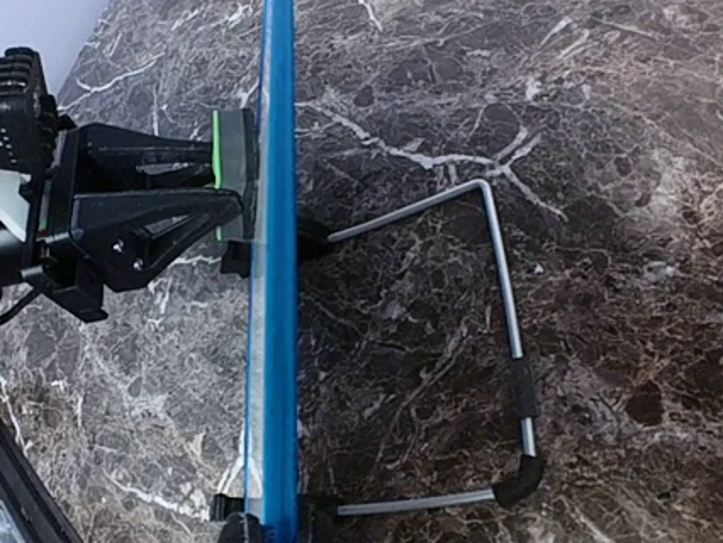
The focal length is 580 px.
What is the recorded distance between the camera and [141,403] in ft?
1.266

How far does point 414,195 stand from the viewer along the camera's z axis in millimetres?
314

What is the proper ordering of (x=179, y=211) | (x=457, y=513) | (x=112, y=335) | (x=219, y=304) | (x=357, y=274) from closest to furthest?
(x=457, y=513), (x=179, y=211), (x=357, y=274), (x=219, y=304), (x=112, y=335)

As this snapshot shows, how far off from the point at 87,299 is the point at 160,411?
128 millimetres

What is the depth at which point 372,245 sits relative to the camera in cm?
31.9

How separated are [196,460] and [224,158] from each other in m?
0.190

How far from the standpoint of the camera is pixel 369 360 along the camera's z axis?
294 mm

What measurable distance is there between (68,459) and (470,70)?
1.360 feet

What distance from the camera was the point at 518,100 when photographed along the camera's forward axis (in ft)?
0.971

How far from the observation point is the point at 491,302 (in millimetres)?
268

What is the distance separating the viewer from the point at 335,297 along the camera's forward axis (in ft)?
1.051

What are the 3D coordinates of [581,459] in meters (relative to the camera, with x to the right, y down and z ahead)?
(0.091, 0.076, 0.220)

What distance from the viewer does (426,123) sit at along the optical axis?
0.327m

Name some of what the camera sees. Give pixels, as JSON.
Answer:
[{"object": "wire stand", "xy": [521, 386]}]

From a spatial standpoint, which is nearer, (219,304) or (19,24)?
(219,304)

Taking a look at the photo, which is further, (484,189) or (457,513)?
(484,189)

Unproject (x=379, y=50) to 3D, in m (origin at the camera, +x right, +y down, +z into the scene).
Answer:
(0.015, -0.148, 0.371)

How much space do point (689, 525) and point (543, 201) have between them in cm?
15.9
